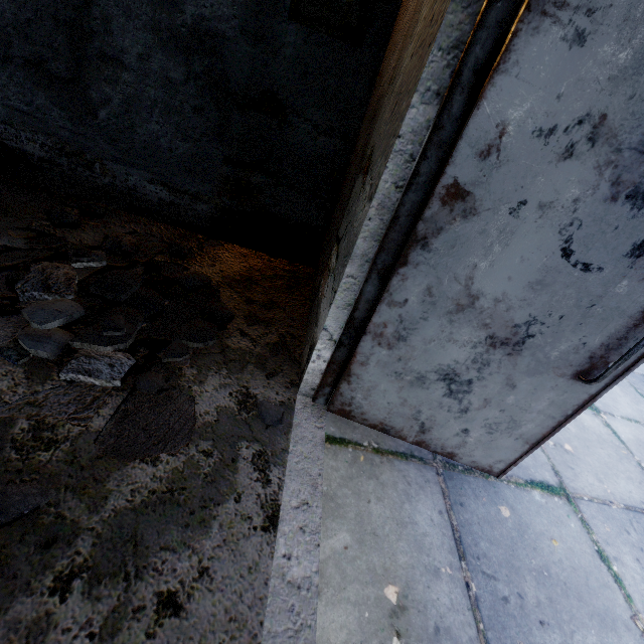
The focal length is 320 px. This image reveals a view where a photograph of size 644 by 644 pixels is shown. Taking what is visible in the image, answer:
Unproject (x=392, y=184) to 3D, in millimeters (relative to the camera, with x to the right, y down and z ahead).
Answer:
(289, -559, 1310)

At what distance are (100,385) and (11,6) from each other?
2.99 metres

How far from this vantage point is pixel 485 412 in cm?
177

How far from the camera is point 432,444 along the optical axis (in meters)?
2.00

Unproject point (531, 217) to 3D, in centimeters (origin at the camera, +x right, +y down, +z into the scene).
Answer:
(80, -40, 123)

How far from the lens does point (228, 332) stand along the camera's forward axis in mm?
2334

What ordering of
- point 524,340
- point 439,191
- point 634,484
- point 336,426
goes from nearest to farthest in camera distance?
1. point 439,191
2. point 524,340
3. point 336,426
4. point 634,484

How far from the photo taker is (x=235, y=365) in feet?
6.91

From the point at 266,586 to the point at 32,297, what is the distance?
2.11 meters

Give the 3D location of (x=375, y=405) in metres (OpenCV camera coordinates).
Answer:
(0.32, 0.50, 1.92)

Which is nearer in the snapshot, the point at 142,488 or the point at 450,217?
the point at 450,217

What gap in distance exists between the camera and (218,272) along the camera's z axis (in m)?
2.91

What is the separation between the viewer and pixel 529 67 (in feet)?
3.31

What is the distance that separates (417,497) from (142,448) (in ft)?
4.94

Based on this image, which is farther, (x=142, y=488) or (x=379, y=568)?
(x=379, y=568)

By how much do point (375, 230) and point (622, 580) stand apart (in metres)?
2.44

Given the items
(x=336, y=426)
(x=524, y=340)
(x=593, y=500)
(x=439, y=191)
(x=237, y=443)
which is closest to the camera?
(x=439, y=191)

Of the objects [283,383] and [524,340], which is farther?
[283,383]

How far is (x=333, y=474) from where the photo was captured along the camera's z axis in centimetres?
183

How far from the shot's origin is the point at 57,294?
205 centimetres

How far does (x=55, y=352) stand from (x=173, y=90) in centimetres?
227

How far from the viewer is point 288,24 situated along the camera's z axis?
93.8 inches

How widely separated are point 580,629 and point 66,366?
2.89 metres
